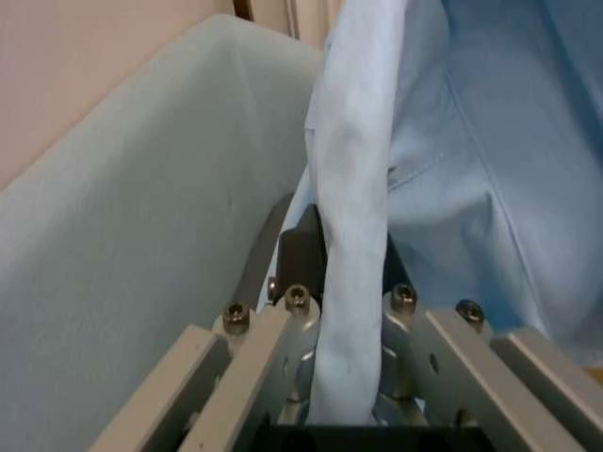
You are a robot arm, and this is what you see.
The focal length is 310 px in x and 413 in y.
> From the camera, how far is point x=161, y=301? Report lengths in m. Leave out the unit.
0.533
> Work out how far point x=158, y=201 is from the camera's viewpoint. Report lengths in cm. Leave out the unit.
52.3
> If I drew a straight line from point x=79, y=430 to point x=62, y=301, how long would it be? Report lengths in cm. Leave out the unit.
13.9
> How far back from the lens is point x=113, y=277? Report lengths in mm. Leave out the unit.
453
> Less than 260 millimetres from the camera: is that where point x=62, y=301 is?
no
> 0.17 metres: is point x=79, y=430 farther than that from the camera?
yes
